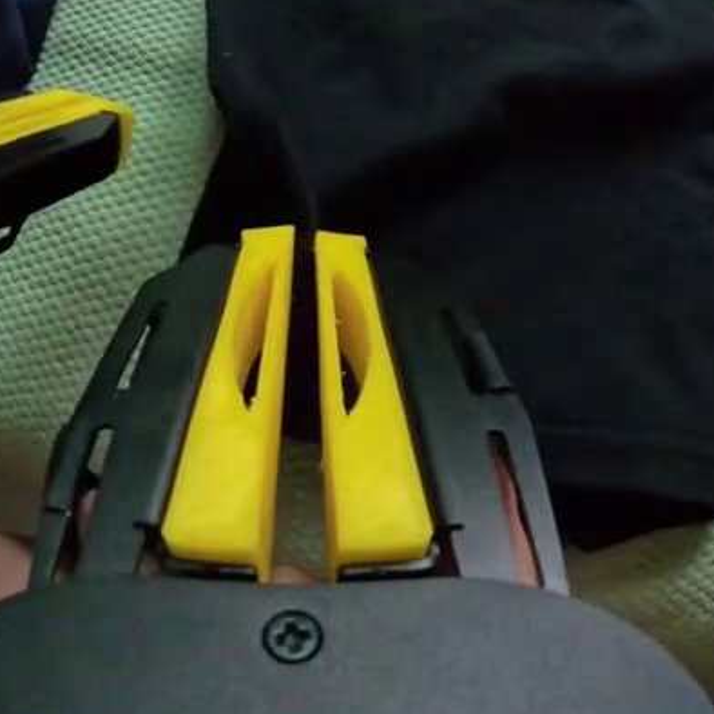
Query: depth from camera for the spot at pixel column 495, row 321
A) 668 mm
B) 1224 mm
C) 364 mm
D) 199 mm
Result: D
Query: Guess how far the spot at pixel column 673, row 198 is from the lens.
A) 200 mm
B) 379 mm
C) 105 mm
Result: A
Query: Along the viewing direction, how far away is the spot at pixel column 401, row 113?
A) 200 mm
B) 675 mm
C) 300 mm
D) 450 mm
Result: A
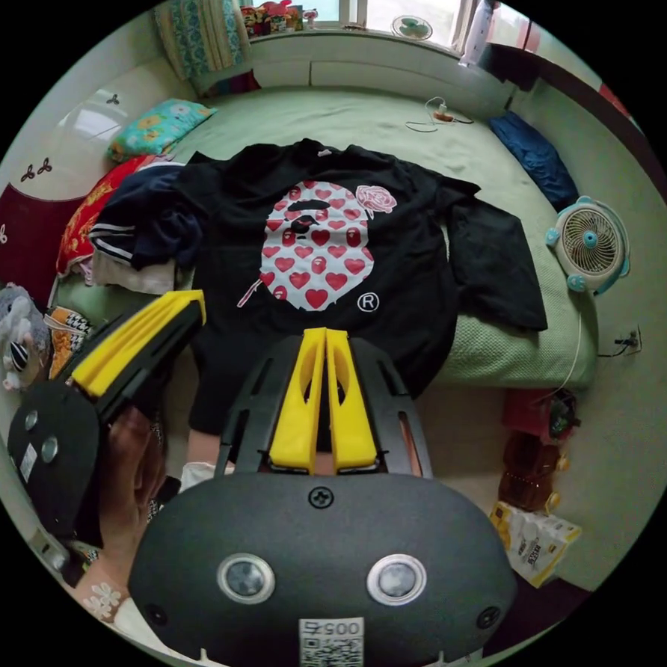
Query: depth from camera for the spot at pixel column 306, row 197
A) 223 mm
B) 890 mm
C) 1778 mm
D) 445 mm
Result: D
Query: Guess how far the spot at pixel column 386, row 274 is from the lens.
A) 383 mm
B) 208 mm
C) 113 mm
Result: A
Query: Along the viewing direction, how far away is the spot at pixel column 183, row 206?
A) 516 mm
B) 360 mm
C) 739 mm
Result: B
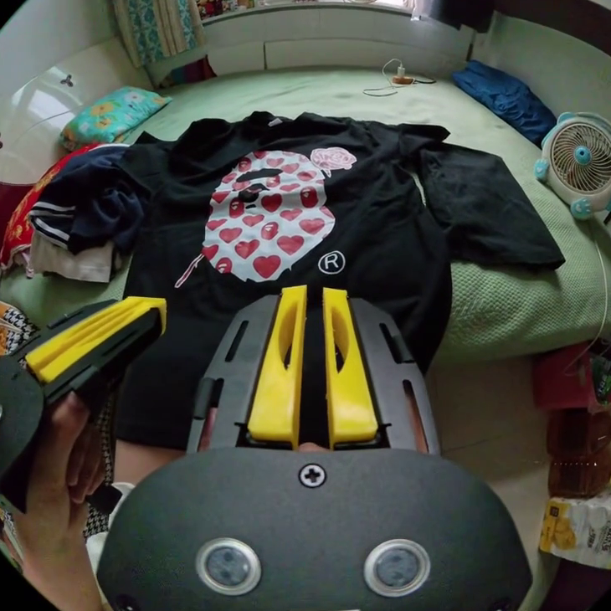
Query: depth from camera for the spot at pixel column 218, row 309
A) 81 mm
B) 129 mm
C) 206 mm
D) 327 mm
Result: D
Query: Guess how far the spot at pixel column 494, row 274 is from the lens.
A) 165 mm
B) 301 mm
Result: B
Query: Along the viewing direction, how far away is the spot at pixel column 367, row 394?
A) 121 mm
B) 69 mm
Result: B
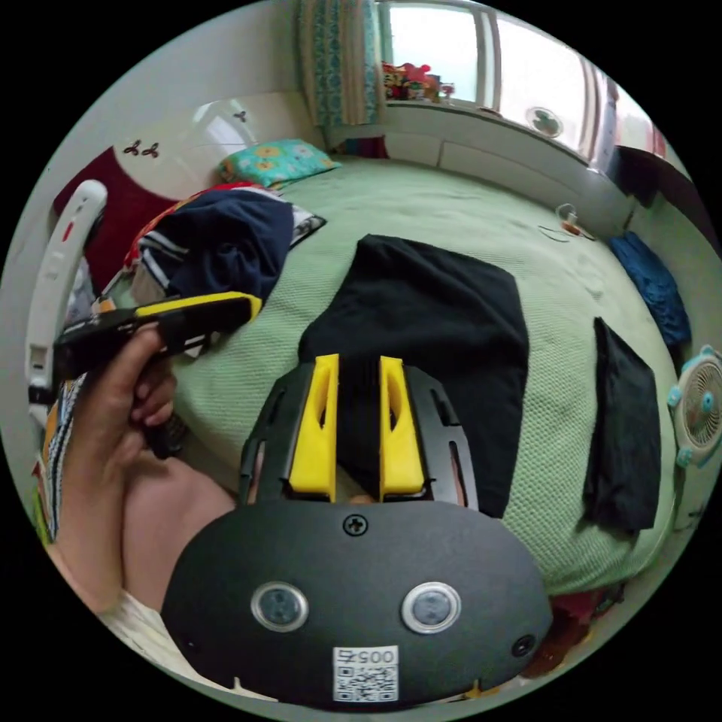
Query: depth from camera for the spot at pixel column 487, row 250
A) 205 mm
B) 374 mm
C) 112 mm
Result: B
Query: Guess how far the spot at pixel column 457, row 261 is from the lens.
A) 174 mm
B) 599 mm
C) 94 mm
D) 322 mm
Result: D
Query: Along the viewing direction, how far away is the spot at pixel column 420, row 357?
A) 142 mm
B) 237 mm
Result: B
